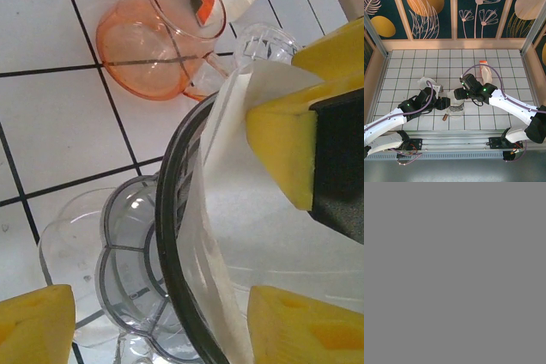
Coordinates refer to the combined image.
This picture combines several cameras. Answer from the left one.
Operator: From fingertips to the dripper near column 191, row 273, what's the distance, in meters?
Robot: 0.012 meters.
